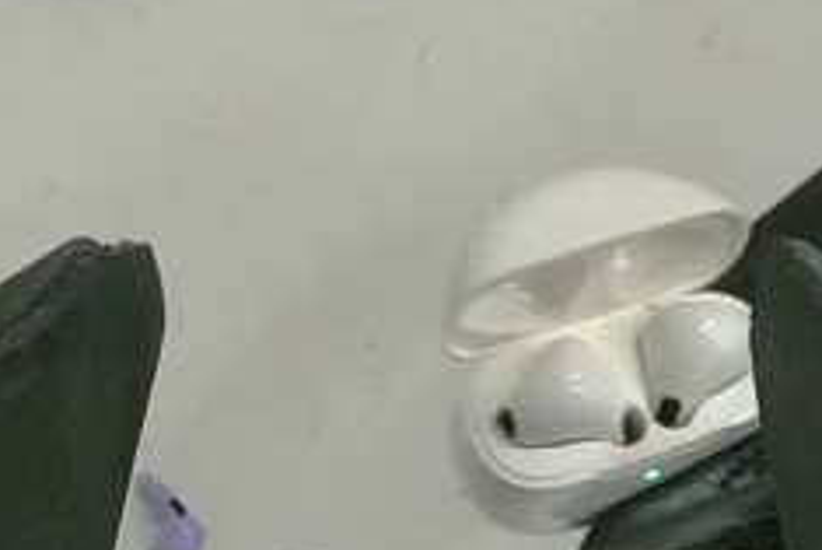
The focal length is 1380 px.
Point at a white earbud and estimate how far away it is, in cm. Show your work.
Location: (694, 345)
Opposite edges: (690, 296), (700, 404)
Size in the image = sqrt((700 - 690)**2 + (404 - 296)**2) = 108 px
Actual size ~ 1.5 cm
Depth = focal length * actual size / size in the image = 1380 * 1.5 / 108 = 19.2 cm
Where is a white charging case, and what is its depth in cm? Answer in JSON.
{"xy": [592, 250], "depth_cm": 18.7}
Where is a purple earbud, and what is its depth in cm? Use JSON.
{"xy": [180, 537], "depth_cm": 42.6}
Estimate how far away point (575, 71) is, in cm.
59.3
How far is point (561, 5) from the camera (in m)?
0.617
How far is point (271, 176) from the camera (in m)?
0.528
